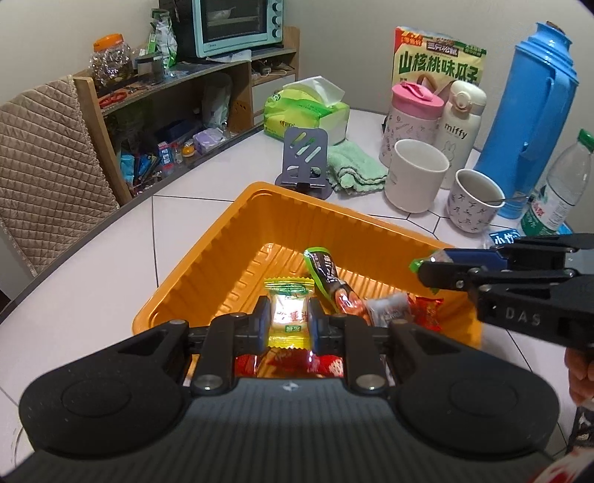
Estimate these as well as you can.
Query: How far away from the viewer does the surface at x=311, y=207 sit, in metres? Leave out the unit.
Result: 0.295
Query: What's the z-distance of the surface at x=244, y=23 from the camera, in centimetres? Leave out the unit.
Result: 86.9
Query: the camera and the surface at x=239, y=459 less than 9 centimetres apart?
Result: yes
